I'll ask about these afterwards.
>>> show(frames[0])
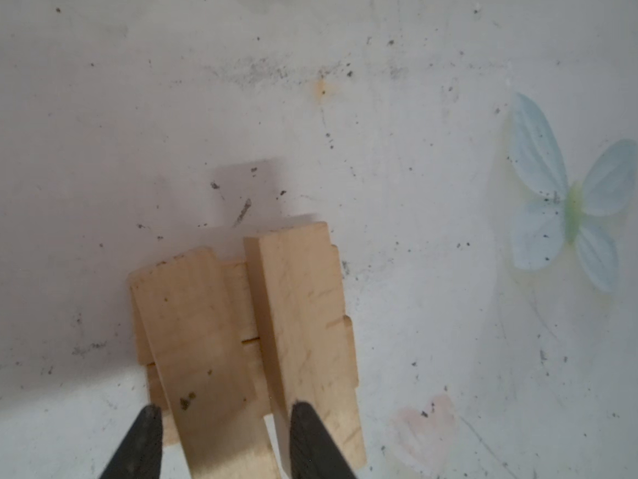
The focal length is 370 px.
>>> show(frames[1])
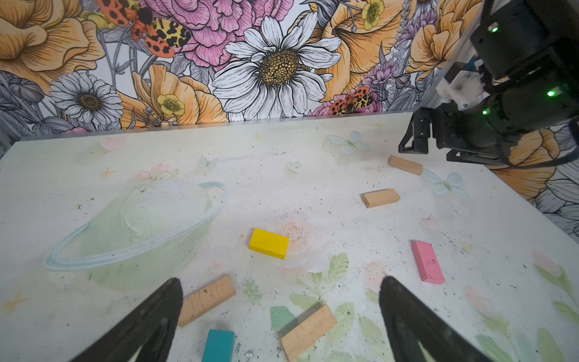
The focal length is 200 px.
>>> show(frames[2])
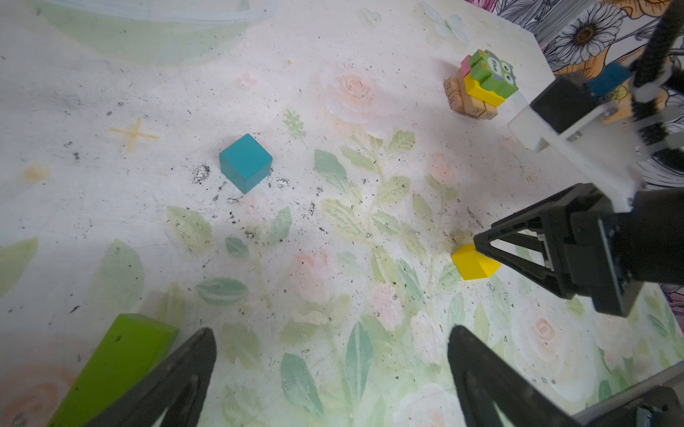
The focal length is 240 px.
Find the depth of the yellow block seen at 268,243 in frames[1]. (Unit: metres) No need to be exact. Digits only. 0.33
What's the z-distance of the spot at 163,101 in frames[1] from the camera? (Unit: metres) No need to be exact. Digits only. 0.51
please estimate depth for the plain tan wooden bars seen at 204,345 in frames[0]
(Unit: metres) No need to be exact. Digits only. 0.10
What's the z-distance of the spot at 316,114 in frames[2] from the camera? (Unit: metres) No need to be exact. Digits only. 0.28
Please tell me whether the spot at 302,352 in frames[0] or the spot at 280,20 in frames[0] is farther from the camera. spot at 280,20 in frames[0]
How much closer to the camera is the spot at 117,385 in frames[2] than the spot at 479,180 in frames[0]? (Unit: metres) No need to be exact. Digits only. 0.07
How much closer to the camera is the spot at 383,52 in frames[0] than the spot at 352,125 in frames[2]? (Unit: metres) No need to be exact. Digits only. 0.12
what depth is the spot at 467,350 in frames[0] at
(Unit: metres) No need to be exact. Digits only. 0.20
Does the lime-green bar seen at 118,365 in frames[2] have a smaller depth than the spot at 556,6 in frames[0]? Yep
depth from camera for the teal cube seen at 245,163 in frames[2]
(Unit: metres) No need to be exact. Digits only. 0.19
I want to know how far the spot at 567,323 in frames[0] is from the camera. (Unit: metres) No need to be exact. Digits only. 0.23
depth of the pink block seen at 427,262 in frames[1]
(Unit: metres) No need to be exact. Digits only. 0.34
